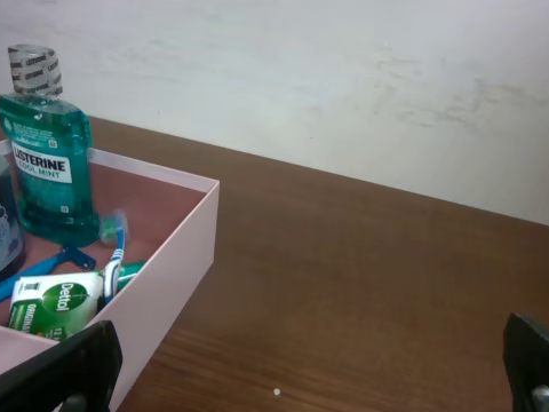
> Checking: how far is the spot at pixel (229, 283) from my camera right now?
approximately 36.1 cm
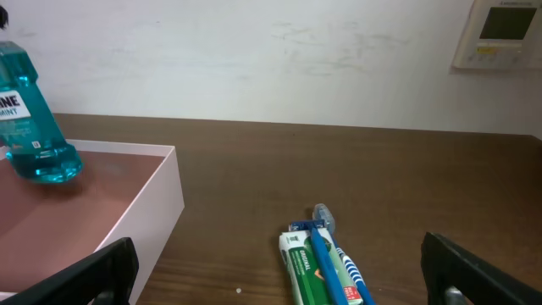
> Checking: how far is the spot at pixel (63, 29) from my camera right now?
approximately 55.4 cm
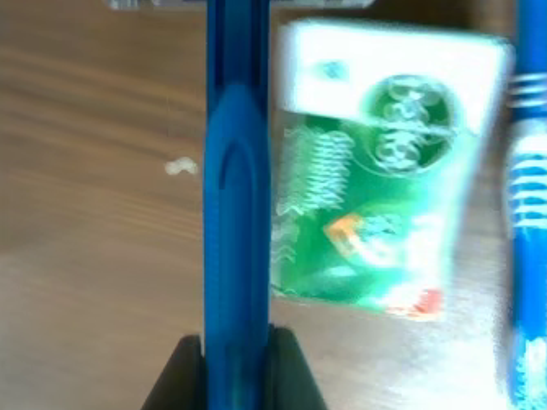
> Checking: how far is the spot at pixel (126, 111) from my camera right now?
approximately 19.0 cm
